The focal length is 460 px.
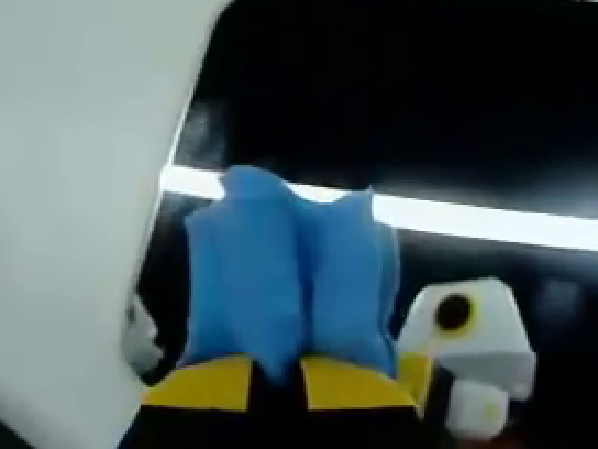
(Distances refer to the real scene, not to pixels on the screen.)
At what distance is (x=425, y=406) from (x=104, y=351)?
121 mm

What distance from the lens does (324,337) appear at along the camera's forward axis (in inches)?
4.49

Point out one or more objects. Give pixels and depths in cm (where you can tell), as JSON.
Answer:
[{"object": "dark rectangular mirror", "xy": [517, 141]}, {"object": "blue cleaning cloth", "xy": [282, 271], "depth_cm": 11.8}]

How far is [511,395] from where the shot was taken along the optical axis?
4.60 inches

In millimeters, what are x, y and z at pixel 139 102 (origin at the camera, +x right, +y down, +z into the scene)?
(-69, -52, 188)

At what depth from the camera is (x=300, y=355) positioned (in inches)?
4.47

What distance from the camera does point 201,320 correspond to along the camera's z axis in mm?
119

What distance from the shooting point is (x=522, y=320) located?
0.120 metres

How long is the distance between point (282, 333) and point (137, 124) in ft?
0.392

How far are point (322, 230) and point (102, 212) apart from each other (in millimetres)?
109

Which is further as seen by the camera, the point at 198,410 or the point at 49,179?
the point at 49,179

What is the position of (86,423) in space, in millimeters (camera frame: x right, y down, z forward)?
(-84, 86, 165)

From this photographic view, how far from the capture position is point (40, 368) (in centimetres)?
17.9

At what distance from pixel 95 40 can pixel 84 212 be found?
93 millimetres

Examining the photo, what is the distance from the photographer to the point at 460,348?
0.406 feet

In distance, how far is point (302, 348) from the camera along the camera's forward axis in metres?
0.114

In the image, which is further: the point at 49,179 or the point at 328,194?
the point at 49,179
